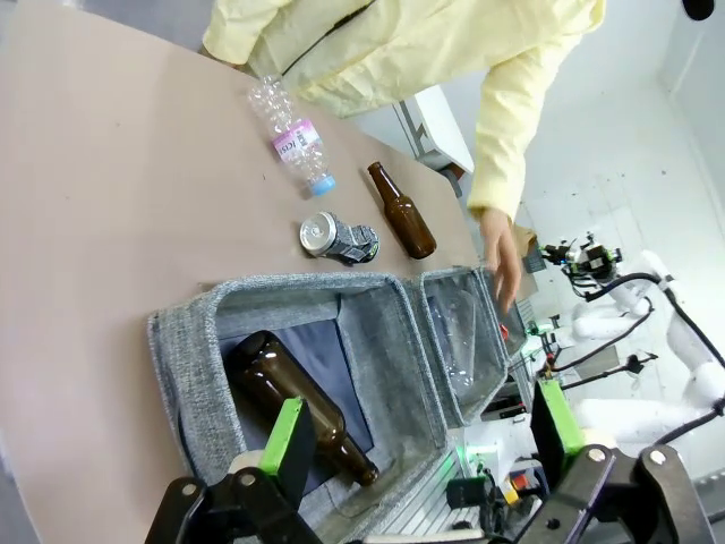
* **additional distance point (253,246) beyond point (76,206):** 165mm
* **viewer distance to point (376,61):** 625mm
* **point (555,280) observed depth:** 3167mm
